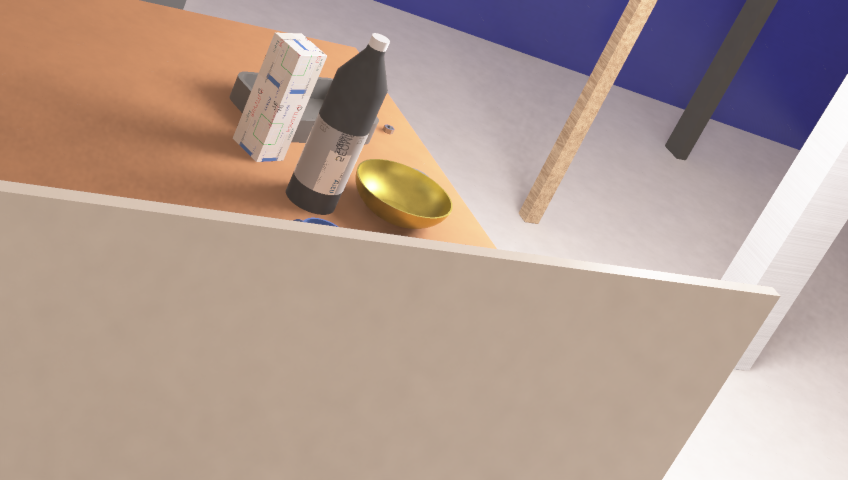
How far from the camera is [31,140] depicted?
2133 millimetres

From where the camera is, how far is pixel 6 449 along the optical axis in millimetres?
1546

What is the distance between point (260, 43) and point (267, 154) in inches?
19.64

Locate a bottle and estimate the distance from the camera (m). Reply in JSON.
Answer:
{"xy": [340, 130], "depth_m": 2.233}

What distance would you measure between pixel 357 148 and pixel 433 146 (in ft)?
7.16

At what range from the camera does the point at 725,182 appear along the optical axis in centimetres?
527.0

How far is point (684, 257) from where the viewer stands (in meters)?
4.52

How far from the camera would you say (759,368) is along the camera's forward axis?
406.6 centimetres

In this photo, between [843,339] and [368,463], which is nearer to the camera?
[368,463]

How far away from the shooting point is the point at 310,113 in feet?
8.60

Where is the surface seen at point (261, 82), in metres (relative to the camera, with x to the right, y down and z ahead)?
(-0.272, -0.264, 2.348)

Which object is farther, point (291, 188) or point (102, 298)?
point (291, 188)

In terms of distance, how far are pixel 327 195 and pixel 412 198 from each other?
22.6cm

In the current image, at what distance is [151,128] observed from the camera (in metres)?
2.32

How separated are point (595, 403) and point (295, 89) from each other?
77.5cm

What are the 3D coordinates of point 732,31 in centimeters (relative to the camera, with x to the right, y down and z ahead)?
(112.1, -75.7, 508.8)

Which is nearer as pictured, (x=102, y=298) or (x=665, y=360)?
(x=102, y=298)

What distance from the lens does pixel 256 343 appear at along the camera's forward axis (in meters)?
1.60
